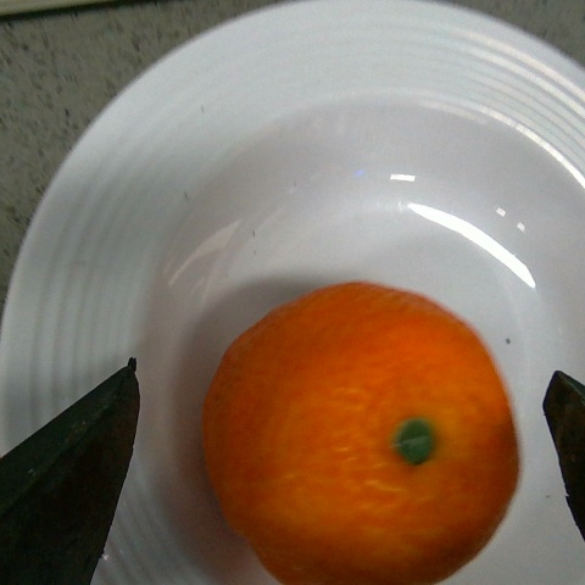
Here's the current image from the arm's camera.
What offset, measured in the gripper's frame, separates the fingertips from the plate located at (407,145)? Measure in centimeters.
right: 2.7 centimetres; up: 3.2 centimetres; forward: 8.2 centimetres
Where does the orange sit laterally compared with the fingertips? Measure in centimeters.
right: 0.2 centimetres
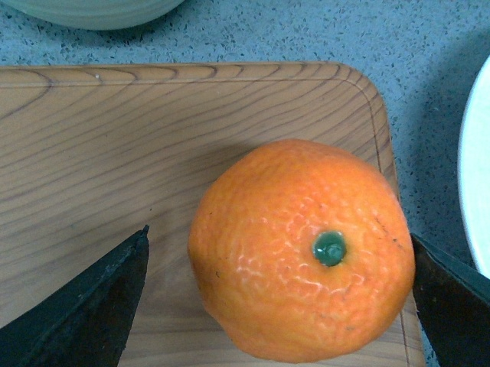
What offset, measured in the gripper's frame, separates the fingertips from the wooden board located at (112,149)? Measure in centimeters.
left: 7.1 centimetres; up: 1.2 centimetres; forward: 5.1 centimetres
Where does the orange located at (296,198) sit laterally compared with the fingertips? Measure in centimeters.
right: 0.3 centimetres
